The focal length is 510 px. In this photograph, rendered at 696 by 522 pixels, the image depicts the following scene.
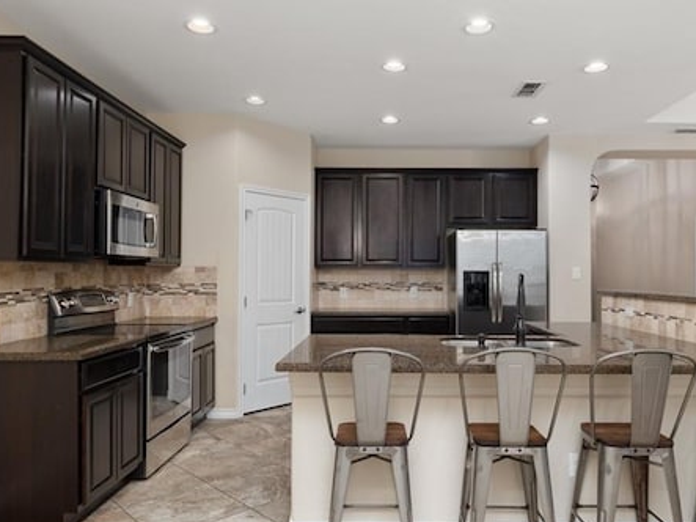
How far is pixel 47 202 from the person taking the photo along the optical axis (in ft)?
9.18

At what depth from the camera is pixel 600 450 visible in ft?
6.68

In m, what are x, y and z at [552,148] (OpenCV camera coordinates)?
(2.04, -1.12, 4.96)

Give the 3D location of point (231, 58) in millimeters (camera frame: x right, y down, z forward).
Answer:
(-739, -1297, 3372)

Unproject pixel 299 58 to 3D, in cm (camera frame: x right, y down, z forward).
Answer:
(-30, -129, 332)

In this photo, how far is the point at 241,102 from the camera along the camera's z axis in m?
4.29

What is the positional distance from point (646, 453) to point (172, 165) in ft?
13.1

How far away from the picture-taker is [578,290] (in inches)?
193

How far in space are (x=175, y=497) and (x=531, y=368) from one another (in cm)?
219

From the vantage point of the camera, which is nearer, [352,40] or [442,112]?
[352,40]

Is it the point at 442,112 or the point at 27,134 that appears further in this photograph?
the point at 442,112

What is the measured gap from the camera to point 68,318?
136 inches

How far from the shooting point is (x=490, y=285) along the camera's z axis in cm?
484

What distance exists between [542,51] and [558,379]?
1990mm

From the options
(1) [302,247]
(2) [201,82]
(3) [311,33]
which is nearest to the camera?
(3) [311,33]

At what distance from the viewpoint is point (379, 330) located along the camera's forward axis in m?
5.12

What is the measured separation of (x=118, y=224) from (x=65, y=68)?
1.00 meters

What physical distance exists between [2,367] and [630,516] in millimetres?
3103

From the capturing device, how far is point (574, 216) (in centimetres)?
492

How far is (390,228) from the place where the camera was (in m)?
5.49

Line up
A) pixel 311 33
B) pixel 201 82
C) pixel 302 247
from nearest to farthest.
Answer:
pixel 311 33 < pixel 201 82 < pixel 302 247

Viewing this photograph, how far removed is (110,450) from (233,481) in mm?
749

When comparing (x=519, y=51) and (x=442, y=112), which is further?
(x=442, y=112)
